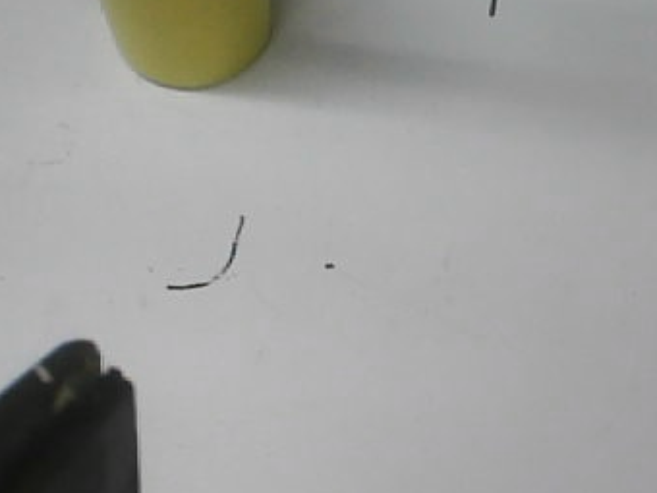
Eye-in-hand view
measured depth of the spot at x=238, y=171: 35.5 cm.
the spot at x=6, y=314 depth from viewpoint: 33.5 cm.
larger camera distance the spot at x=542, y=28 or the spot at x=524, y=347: The spot at x=542, y=28.
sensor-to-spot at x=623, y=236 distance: 34.3 cm.
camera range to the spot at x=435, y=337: 33.0 cm.
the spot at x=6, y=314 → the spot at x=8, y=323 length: 0.4 cm.
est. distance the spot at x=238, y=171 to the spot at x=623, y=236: 14.3 cm.
